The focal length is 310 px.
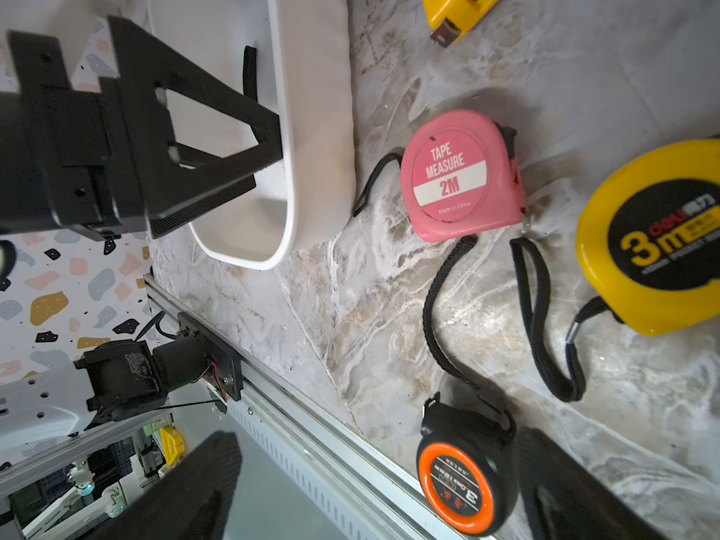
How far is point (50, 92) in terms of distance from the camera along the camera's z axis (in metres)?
0.122

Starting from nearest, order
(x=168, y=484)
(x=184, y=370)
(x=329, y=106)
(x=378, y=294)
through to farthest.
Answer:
(x=168, y=484) → (x=329, y=106) → (x=378, y=294) → (x=184, y=370)

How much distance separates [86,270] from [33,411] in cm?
37.3

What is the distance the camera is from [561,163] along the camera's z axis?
0.135m

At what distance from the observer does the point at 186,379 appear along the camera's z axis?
0.460 m

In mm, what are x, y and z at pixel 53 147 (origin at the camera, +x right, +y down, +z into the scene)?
(-113, -42, 123)

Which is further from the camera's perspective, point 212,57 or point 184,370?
point 184,370

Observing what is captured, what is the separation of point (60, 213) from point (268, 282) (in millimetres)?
215

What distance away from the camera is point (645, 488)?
13.6 cm

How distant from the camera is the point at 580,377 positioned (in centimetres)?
13.7

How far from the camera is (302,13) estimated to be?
16.2 cm

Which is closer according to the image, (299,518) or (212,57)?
(212,57)

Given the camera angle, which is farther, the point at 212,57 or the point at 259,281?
the point at 259,281

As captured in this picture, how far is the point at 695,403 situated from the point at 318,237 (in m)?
0.202

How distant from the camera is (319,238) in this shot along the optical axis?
212 mm

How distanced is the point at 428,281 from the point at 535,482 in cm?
12.2

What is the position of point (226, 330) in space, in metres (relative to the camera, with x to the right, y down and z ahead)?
(-0.181, 0.077, 0.442)

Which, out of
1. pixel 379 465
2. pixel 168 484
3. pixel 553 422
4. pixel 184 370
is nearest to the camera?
pixel 168 484

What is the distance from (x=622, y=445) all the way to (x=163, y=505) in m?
0.182

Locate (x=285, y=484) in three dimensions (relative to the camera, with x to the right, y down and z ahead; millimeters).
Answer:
(-92, 253, 401)

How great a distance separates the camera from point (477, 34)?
14.9 cm

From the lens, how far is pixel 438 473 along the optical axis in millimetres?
176

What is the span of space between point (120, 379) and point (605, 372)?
1.622ft
